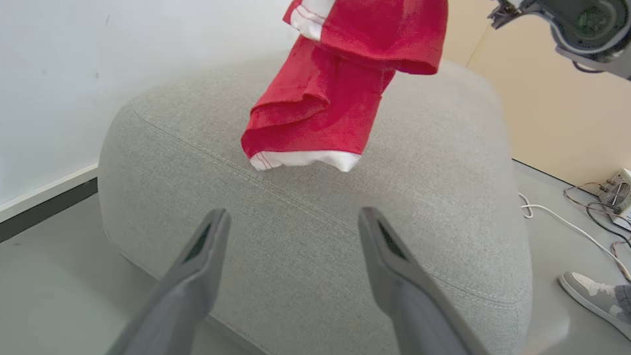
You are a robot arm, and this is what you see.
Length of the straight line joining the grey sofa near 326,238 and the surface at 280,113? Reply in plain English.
It comes to 5.1in.
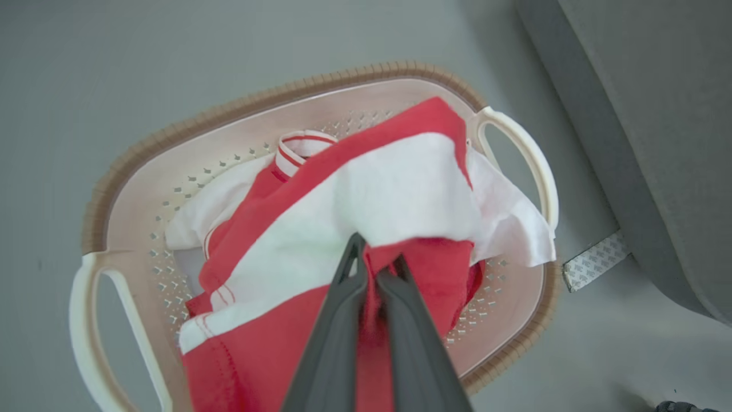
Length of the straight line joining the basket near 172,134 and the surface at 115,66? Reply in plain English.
It comes to 10.5in.
